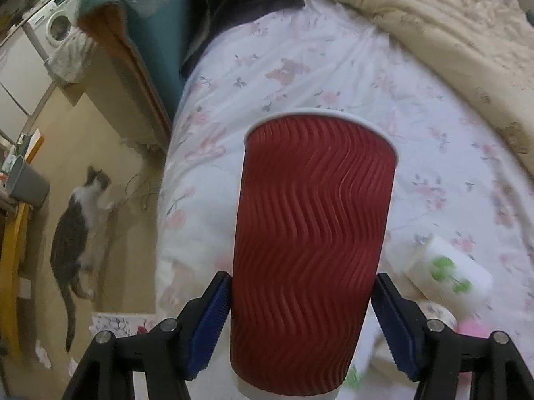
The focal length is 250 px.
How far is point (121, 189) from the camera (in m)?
0.769
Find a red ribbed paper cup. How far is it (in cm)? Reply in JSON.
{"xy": [312, 245], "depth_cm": 9.0}
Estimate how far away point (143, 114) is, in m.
0.300
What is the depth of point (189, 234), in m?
0.223
